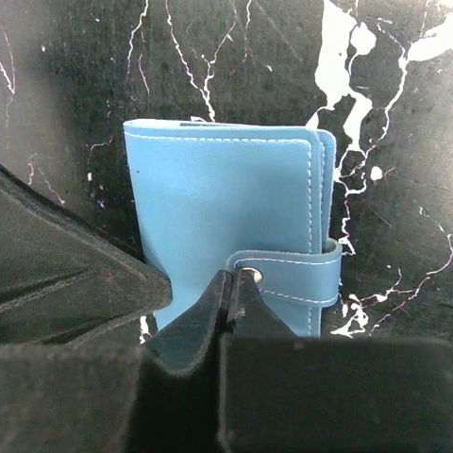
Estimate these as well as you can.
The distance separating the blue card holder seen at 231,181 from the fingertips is 4 cm.
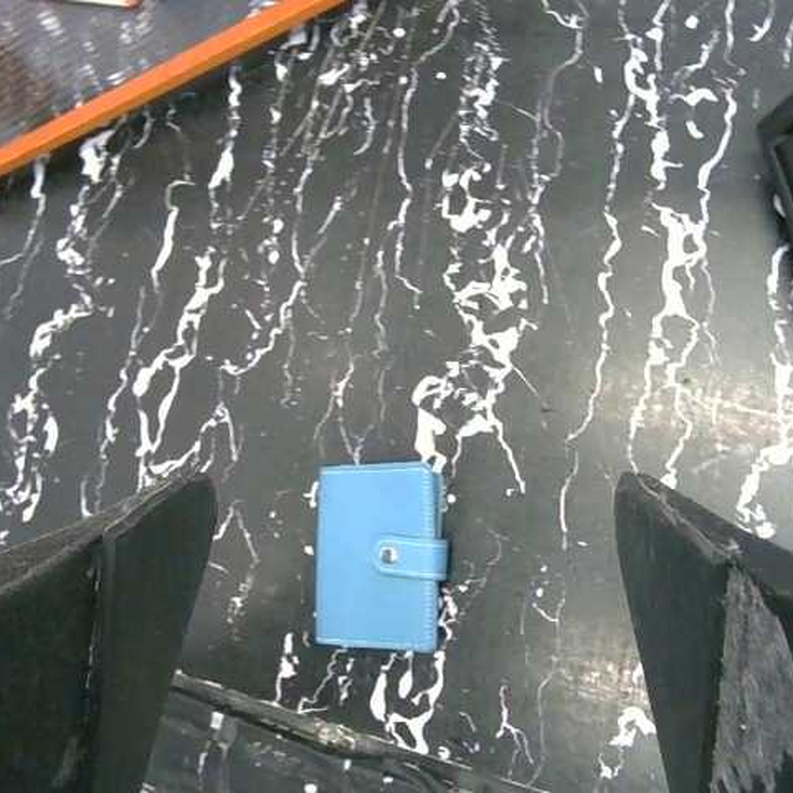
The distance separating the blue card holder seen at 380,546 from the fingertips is 27 cm.
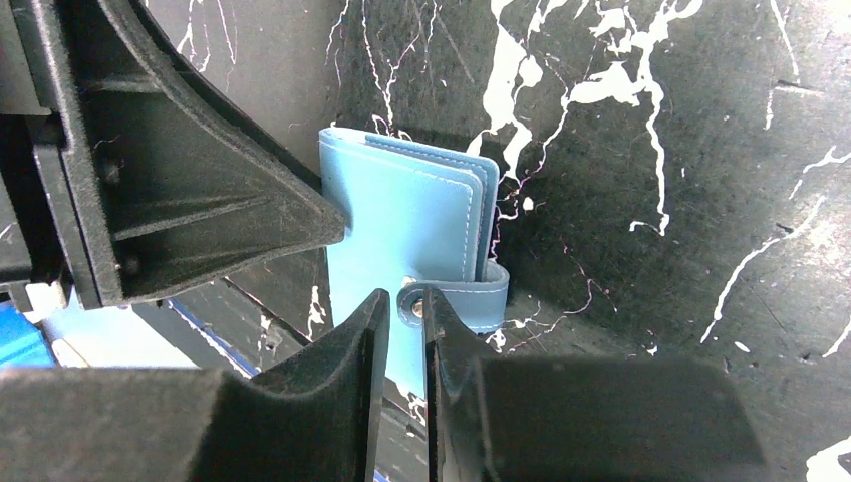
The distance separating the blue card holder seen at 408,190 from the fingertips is 4 cm.
